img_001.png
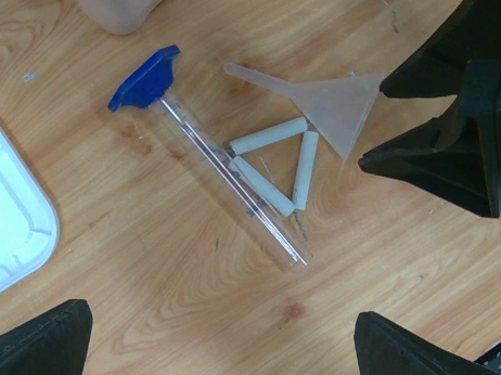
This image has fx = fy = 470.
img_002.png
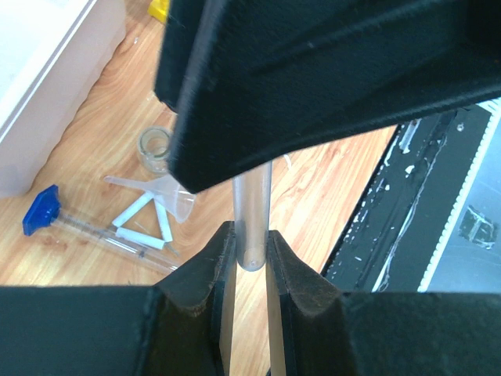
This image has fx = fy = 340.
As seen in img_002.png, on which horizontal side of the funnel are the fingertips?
Right
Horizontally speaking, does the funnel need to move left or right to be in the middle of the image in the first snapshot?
Left
